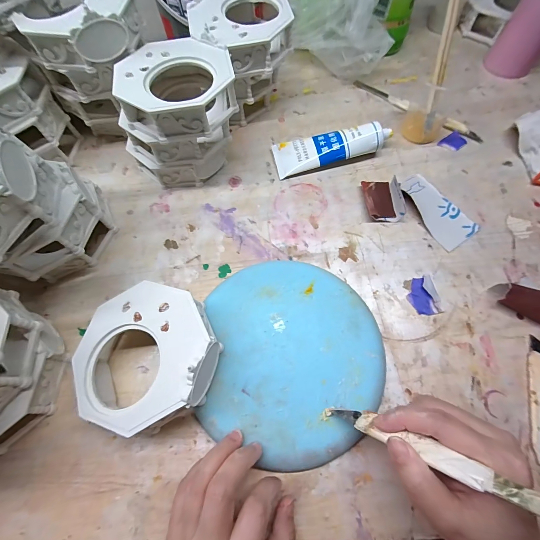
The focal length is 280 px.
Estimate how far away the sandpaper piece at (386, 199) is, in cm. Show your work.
Opposite edges: (380, 181), (387, 222)
Physical size ≈ 4.8 cm
Apparent size = √((387 - 380)² + (222 - 181)²) = 42 px
Depth = focal length × physical size / apparent size = 280 × 4.8 / 42 = 32.0 cm
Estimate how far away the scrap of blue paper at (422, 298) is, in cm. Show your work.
Opposite edges: (412, 278), (430, 315)
Physical size ≈ 4.2 cm
Apparent size = √((430 - 412)² + (315 - 278)²) = 41 px
Depth = focal length × physical size / apparent size = 280 × 4.2 / 41 = 28.7 cm
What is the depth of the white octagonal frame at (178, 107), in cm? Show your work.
Opposite edges: (111, 92), (235, 93)
Physical size ≈ 13.1 cm
Apparent size = √((235 - 111)² + (93 - 92)²) = 124 px
Depth = focal length × physical size / apparent size = 280 × 13.1 / 124 = 29.6 cm
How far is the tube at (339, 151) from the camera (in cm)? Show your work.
Opposite edges: (275, 164), (392, 129)
Physical size ≈ 15.5 cm
Apparent size = √((392 - 275)² + (164 - 129)²) = 122 px
Depth = focal length × physical size / apparent size = 280 × 15.5 / 122 = 35.6 cm
